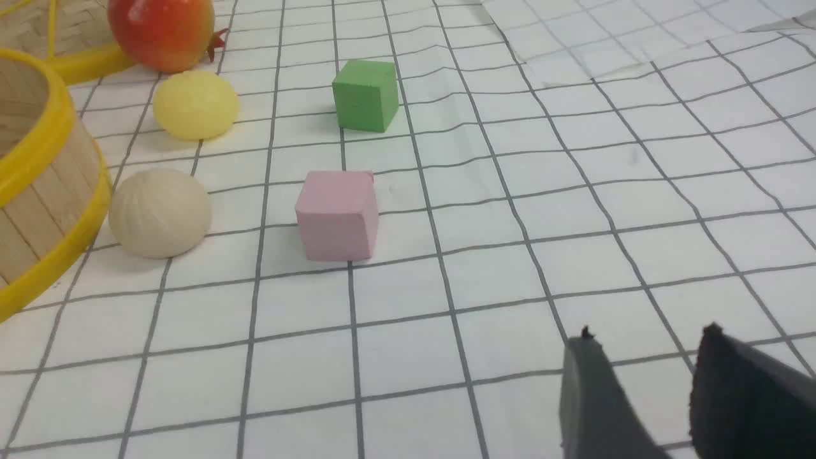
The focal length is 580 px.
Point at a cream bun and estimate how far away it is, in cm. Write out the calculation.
Location: (159, 211)
Endpoints: (160, 167), (160, 258)
Size in pixels = 258 - 167 = 91 px
Actual size ~ 4.8 cm
Depth = focal length * actual size / size in pixels = 580 * 4.8 / 91 = 30.6 cm
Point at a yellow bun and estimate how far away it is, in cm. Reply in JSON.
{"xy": [196, 105], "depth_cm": 37.6}
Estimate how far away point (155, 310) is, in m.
0.286
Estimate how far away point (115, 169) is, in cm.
37.8
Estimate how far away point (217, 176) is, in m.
0.365
